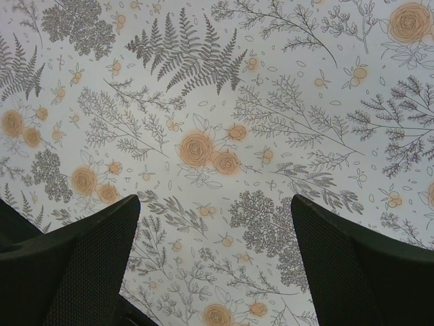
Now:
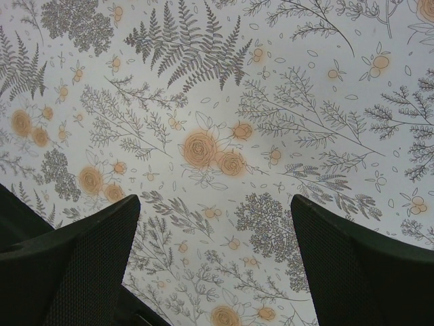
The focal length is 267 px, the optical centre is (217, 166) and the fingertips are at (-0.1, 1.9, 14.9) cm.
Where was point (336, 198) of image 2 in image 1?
[322, 194]
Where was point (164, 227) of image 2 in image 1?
[158, 227]
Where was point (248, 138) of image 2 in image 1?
[242, 139]
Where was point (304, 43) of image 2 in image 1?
[293, 54]
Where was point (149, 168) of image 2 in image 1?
[145, 168]
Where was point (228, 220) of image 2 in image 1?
[222, 217]
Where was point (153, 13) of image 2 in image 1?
[155, 23]
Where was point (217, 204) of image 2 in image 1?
[211, 202]
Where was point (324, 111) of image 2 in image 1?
[312, 115]
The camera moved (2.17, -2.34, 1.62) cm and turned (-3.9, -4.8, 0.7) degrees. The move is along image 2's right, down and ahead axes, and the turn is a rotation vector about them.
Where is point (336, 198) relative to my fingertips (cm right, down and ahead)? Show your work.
Same point in image 1: (322, 194)
Lens distortion: small
Corrected for the turn = (322, 194) rotated by (3.9, 4.8, -0.7) degrees = (348, 175)
Shift in y = 175 - 198 = -23 px
Pixels from centre = 175 - 166 = 9 px
Depth = (focal length * move down - pixels from centre * move ahead) / shift = (267 * (-2.34) - 9 * 1.62) / (-23) = (-624.78 - 14.58) / (-23) = -639.36 / (-23) = 27.8 cm
Right of the camera = (x - centre x) * depth / focal length = (336 - 217) * 27.8 / 267 = 12.4 cm
Down from the camera = (y - centre y) * depth / focal length = (198 - 166) * 27.8 / 267 = 3.3 cm
Offset = (right, down, depth) - fingertips = (12.4, 3.3, 27.8) - (-0.1, 1.9, 14.9) = (12.5, 1.4, 12.9) cm
If I closed now, would that point be between the fingertips? no
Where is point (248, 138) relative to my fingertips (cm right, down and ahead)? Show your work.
Same point in image 1: (242, 139)
Lens distortion: small
Corrected for the turn = (242, 139) rotated by (3.9, 4.8, -0.7) degrees = (265, 120)
Shift in y = 120 - 138 = -18 px
Pixels from centre = 120 - 166 = -46 px
Depth = (focal length * move down - pixels from centre * move ahead) / shift = (267 * (-2.34) - (-46) * 1.62) / (-18) = (-624.78 - (-74.52)) / (-18) = -550.26 / (-18) = 30.6 cm
Right of the camera = (x - centre x) * depth / focal length = (248 - 217) * 30.6 / 267 = 3.6 cm
Down from the camera = (y - centre y) * depth / focal length = (138 - 166) * 30.6 / 267 = -3.2 cm
Offset = (right, down, depth) - fingertips = (3.6, -3.2, 30.6) - (-0.1, 1.9, 14.9) = (3.7, -5.1, 15.7) cm
If I closed now, would that point be between the fingertips? no
